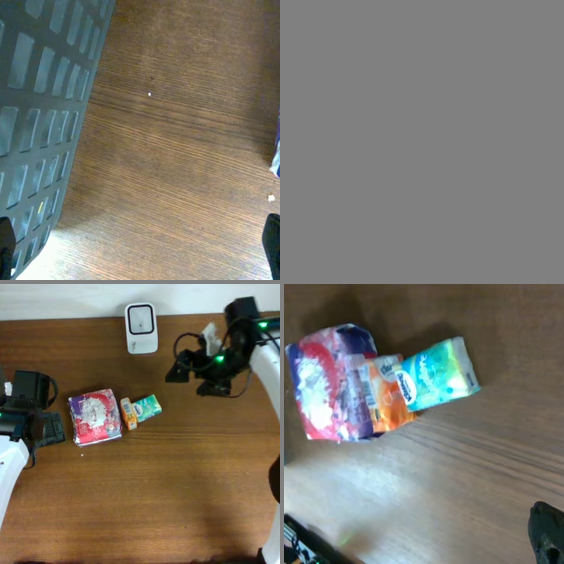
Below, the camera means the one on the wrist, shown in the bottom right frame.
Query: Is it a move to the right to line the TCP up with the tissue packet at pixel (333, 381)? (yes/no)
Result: No
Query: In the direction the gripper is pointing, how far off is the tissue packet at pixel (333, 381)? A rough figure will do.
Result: Approx. 21 centimetres
